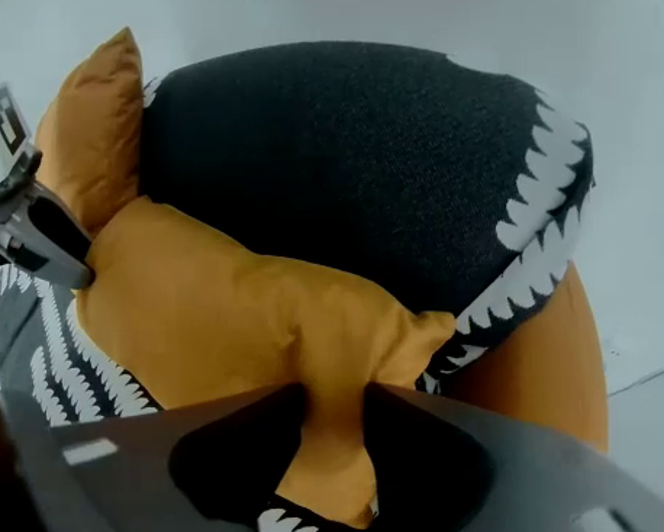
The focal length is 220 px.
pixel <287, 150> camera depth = 7 inches.
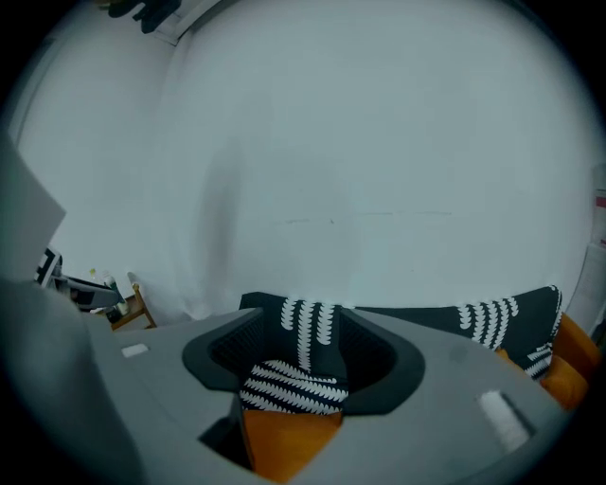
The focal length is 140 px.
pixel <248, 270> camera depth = 22 inches.
